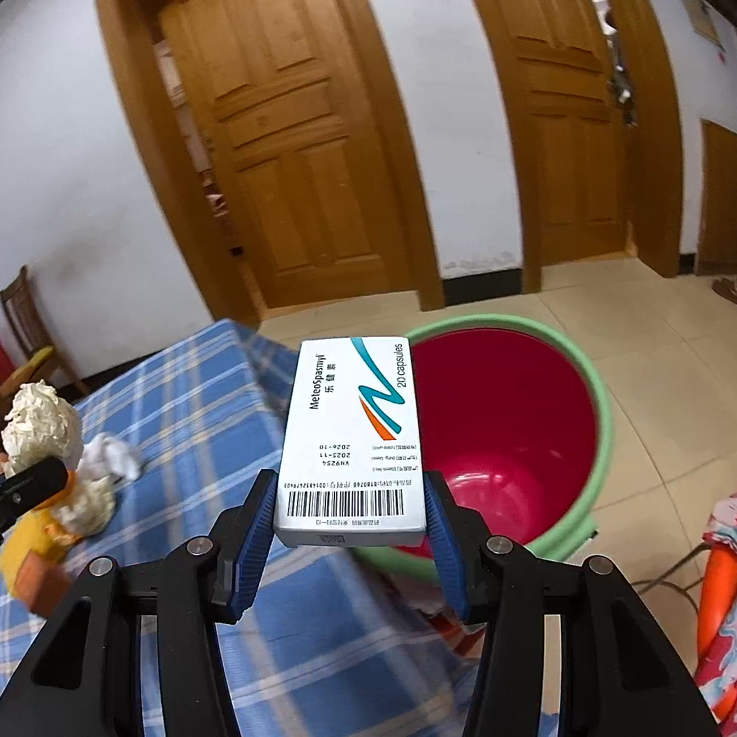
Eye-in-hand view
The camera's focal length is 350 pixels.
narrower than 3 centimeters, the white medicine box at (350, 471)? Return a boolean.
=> False
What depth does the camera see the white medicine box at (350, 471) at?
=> The white medicine box at (350, 471) has a depth from the camera of 113 millimeters.
